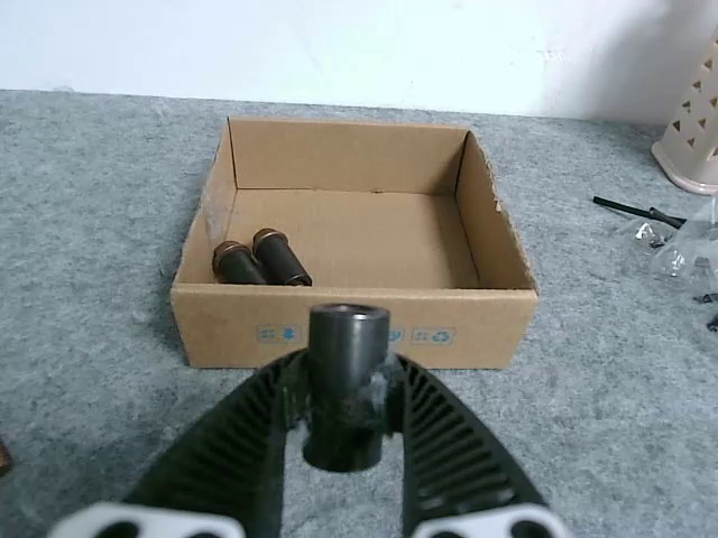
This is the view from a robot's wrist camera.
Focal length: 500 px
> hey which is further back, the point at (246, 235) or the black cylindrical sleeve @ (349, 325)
The point at (246, 235) is deeper.
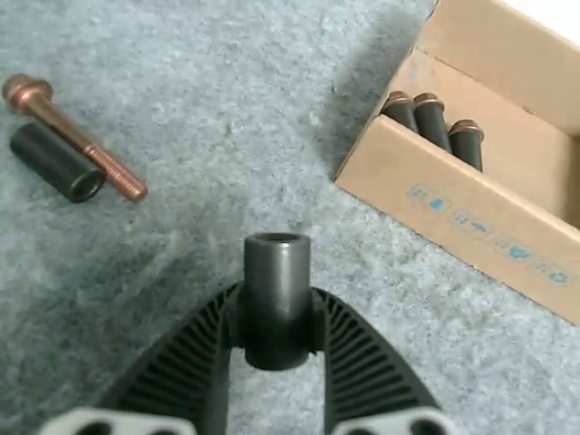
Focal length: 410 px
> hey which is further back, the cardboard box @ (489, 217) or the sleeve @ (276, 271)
The cardboard box is deeper.
